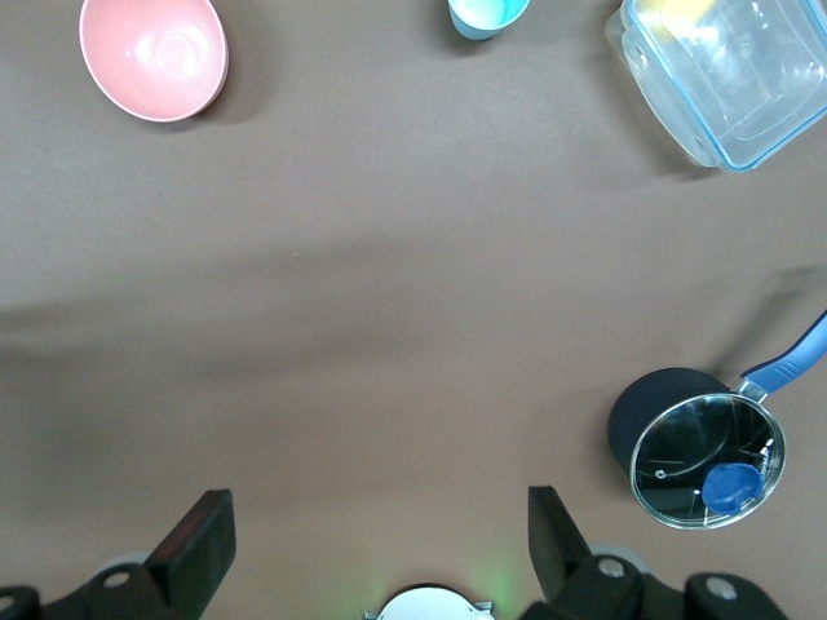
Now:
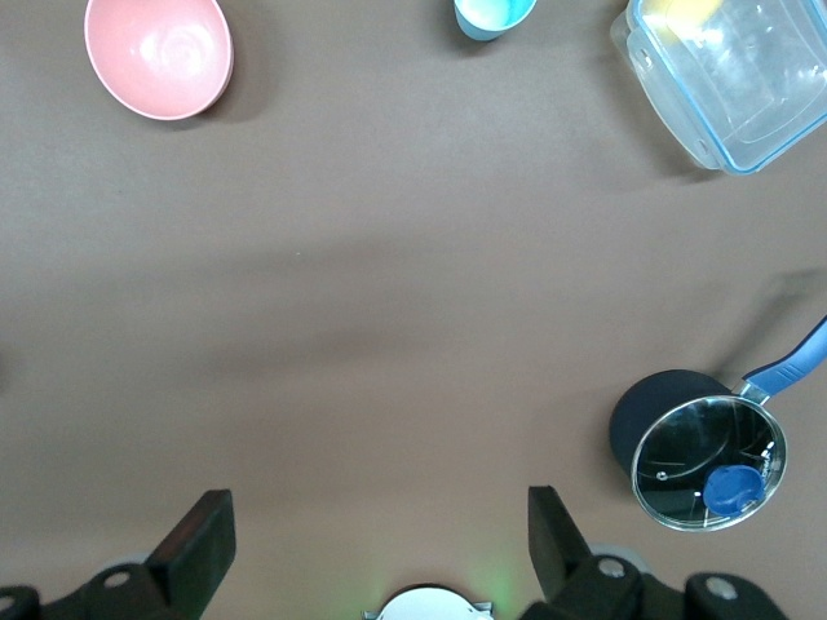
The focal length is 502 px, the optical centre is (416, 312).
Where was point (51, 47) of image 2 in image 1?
[46, 49]
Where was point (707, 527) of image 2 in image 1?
[707, 525]
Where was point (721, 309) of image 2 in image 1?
[719, 307]
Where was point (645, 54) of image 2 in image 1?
[640, 52]
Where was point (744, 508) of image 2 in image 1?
[744, 506]
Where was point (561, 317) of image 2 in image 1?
[559, 315]
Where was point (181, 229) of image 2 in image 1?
[178, 230]
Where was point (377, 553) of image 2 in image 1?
[377, 553]
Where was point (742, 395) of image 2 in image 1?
[740, 393]
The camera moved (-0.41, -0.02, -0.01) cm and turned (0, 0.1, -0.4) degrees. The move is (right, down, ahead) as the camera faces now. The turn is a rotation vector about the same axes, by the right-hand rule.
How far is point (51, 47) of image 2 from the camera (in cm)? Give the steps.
Same point in image 1: (46, 49)
Lens distortion: small
Without the rotation = (46, 49) rotated by (0, -0.1, 0.4) degrees = (46, 46)
Shift in x = 46 − 51 = -5 px, too small to triangulate
Depth ≈ 51.7 cm
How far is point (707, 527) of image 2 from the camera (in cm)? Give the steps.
Same point in image 1: (707, 525)
Lens distortion: small
Without the rotation = (707, 525) rotated by (0, -0.1, 0.4) degrees = (704, 527)
Shift in x = 704 − 707 = -3 px, too small to triangulate
Depth ≈ 56.9 cm
